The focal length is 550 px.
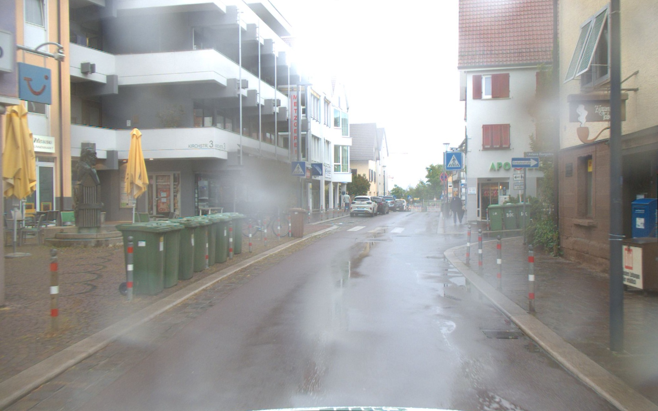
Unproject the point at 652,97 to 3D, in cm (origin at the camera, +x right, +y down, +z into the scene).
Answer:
(550, -173, 957)

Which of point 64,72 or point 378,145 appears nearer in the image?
point 64,72

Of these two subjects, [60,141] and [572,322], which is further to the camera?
[60,141]

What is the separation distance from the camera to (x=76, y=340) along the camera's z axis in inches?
230

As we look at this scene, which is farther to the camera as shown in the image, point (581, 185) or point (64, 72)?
point (64, 72)

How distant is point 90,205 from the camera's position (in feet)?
53.5

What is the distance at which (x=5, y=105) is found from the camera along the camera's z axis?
23.8 feet

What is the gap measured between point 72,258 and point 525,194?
22.9m

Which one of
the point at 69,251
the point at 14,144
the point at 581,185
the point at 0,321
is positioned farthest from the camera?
the point at 14,144

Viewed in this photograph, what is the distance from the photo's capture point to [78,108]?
2770 cm

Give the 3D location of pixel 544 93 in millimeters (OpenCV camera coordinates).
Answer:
(9662, -4789, 25515)

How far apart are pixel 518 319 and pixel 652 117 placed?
4.81 metres

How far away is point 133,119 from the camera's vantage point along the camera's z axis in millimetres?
28807

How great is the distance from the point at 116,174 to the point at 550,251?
22591mm

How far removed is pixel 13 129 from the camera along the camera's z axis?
22.0 metres

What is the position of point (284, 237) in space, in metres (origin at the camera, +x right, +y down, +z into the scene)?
(-1.89, 1.26, 20.92)

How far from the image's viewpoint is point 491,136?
97.9 feet

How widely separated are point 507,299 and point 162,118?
75.8 ft

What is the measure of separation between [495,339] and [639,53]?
667 cm

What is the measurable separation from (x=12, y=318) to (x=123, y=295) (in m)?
1.76

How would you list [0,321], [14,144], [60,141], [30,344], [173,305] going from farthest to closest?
[60,141], [14,144], [173,305], [0,321], [30,344]

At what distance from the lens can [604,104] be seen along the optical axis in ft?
33.0

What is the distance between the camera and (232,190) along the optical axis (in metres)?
34.2
